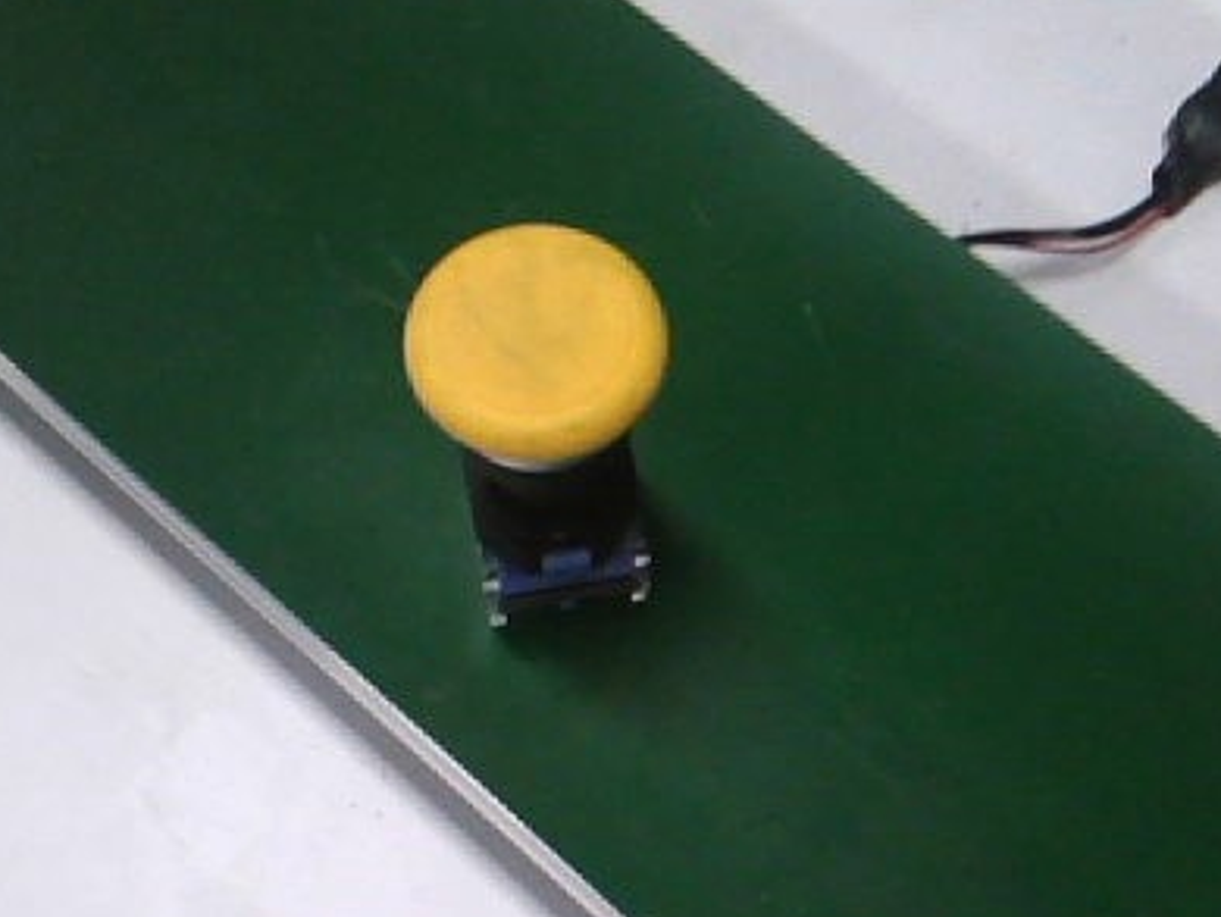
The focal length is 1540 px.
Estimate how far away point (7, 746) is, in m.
0.344
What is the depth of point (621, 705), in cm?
27.6
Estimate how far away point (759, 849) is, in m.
0.268
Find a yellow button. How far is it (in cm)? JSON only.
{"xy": [533, 330], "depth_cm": 21.3}
